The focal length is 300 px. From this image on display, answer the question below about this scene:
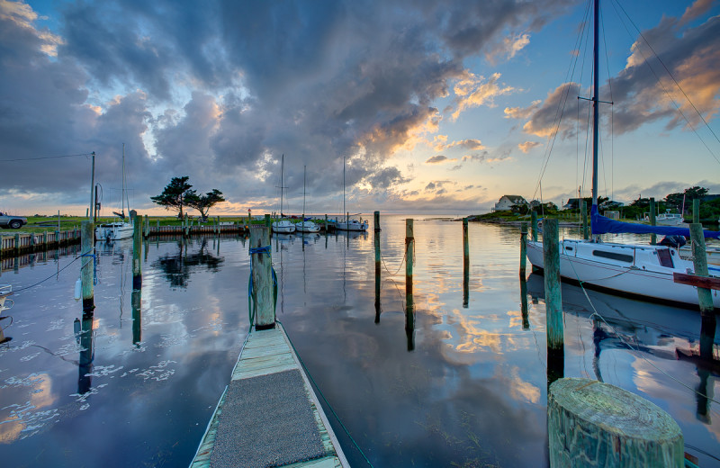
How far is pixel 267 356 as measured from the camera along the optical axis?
20.2 ft

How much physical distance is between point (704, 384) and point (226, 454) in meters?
9.87

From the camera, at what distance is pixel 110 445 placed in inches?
191

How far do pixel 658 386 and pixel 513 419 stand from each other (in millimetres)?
3921

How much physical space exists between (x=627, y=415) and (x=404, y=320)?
920 centimetres

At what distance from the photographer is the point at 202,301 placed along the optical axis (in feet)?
43.6

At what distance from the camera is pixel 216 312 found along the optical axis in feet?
38.8

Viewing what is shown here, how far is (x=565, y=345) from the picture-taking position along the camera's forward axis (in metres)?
8.80

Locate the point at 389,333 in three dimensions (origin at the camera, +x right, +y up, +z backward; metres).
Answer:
(0.94, -3.20, -9.72)

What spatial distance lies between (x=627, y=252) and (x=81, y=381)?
19576 mm

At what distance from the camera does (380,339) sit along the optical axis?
9.22 m

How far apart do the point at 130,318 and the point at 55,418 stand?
611cm

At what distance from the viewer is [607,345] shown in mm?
8844

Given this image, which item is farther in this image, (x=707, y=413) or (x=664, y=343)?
(x=664, y=343)

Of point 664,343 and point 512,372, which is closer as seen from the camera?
point 512,372

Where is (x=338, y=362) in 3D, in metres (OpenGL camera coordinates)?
(-0.55, -3.33, -7.84)

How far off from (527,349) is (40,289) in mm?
21366

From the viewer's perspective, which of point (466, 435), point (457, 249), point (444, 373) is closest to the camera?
point (466, 435)

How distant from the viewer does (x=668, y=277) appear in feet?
39.7

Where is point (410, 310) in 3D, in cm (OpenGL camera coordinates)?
(202, -302, -1202)

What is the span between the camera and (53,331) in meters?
9.46

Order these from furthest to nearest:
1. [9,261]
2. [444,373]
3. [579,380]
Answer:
[9,261], [444,373], [579,380]

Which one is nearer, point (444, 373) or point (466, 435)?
point (466, 435)
